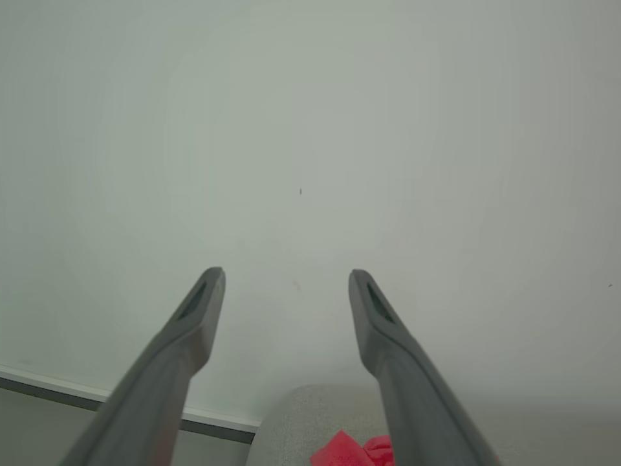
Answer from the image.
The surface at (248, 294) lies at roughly fifty-five centimetres from the camera.
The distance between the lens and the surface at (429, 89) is forty-four centimetres.
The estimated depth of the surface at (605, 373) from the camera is fifty-five centimetres.
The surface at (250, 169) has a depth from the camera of forty-nine centimetres.
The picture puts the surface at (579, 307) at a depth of fifty-two centimetres.
